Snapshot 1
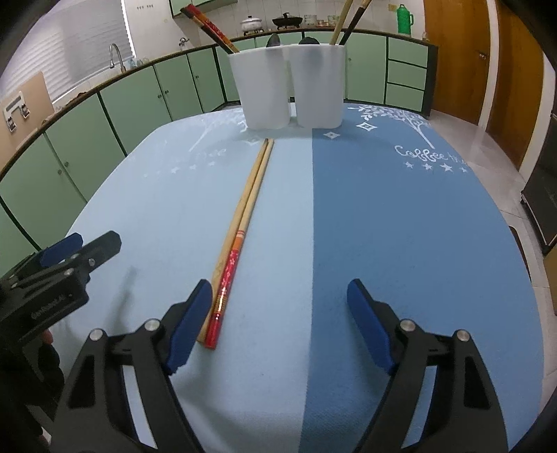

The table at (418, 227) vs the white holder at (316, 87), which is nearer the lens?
the table
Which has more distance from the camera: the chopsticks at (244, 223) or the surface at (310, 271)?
the chopsticks at (244, 223)
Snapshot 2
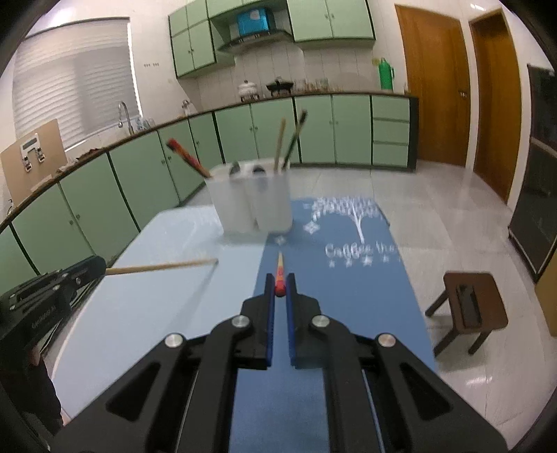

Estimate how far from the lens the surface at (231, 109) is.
2022 millimetres
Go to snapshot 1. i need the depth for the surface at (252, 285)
136 millimetres
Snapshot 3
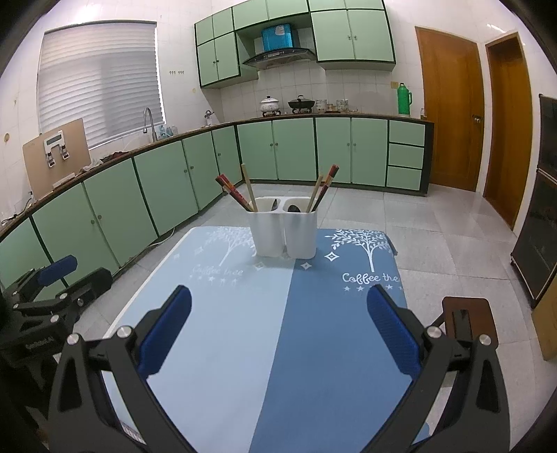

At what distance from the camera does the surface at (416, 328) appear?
70 millimetres
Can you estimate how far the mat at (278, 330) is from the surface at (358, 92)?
2598 millimetres
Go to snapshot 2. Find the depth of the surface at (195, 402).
37 millimetres
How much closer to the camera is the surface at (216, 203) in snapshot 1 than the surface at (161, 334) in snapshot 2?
47 millimetres
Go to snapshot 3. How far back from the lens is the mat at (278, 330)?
326 millimetres
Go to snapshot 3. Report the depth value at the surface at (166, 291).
422 millimetres
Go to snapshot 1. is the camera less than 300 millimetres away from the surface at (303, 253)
yes
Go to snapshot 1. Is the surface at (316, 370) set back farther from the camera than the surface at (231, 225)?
no
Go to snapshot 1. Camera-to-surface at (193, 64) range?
1413 millimetres
